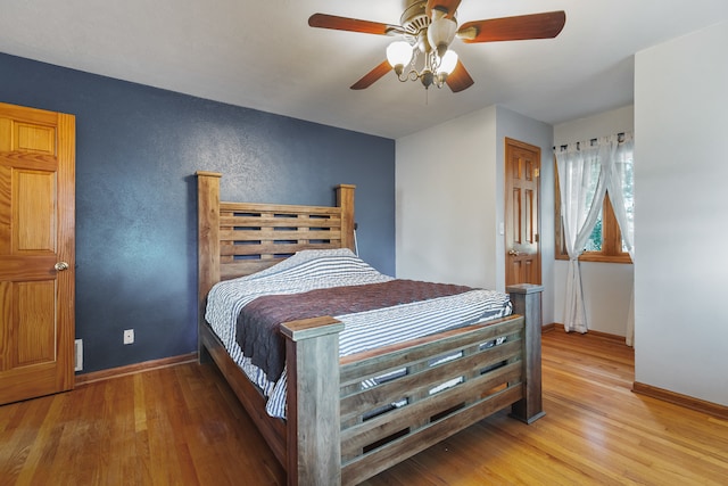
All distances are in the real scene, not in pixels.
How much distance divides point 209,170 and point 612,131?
4063 mm

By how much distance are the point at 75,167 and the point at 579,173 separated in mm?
4728

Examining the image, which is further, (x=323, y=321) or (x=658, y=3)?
(x=658, y=3)

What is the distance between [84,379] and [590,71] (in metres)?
4.59

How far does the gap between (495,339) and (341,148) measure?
2.85 m

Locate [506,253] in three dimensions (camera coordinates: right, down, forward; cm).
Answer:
(145, 10, 337)

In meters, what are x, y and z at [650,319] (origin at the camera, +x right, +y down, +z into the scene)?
(2.01, 0.54, 2.34)

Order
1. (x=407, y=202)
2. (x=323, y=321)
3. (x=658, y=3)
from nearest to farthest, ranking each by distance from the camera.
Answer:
(x=323, y=321) < (x=658, y=3) < (x=407, y=202)

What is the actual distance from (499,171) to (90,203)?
3.57 meters

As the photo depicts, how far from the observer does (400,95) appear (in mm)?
2986

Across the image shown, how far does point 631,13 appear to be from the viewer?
1920 mm

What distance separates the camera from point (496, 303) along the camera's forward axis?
200 cm

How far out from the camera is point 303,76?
266cm

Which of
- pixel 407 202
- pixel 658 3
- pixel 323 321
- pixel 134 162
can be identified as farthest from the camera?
pixel 407 202

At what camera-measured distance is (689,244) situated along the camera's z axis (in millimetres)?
2156

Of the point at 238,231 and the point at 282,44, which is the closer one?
the point at 282,44

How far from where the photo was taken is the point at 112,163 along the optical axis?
8.77 feet

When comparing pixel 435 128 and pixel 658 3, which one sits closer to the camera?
pixel 658 3

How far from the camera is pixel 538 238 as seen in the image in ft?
12.4

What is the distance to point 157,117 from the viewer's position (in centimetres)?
285

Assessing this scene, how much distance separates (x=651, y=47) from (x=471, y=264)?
215 cm

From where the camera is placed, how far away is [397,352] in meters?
1.44

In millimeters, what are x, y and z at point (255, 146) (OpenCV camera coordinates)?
(-1096, -976, 3348)
